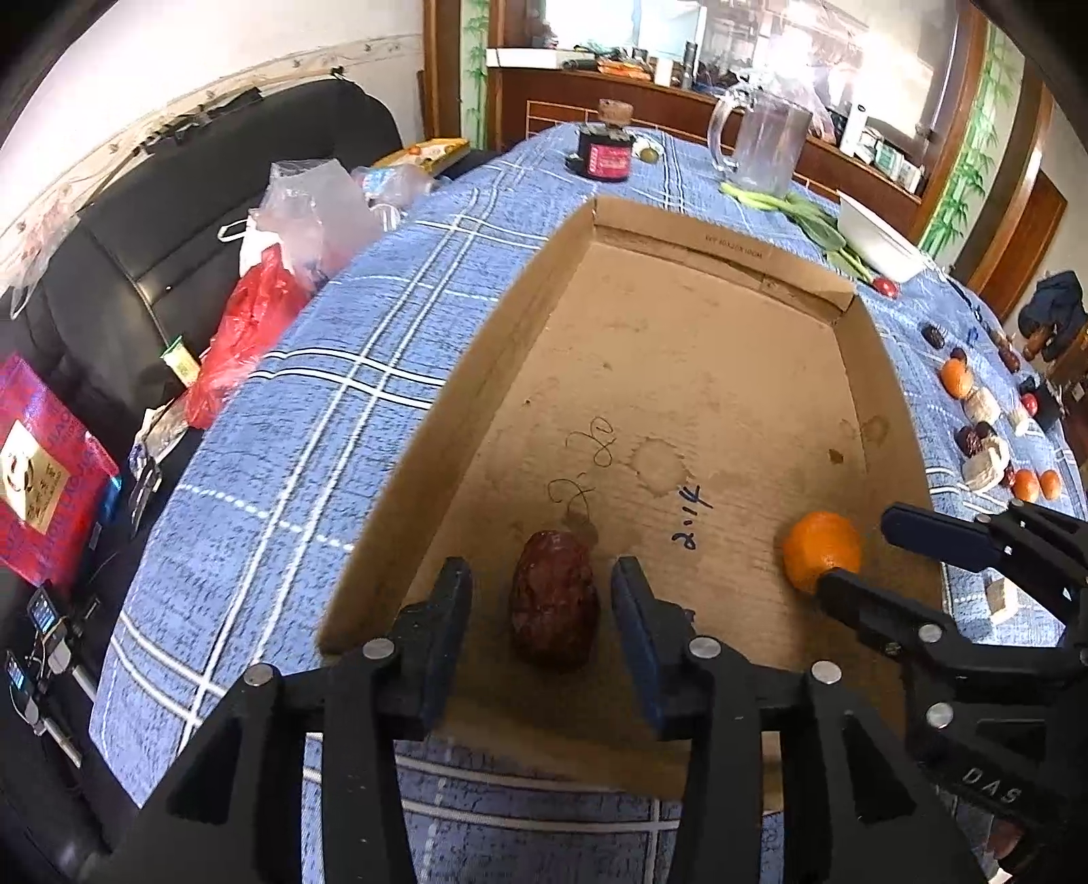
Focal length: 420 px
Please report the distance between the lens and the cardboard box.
About 204 millimetres.
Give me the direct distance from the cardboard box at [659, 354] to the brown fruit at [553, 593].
About 140 millimetres.
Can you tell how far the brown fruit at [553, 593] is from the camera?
About 113 millimetres.
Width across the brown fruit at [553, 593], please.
About 26 millimetres.
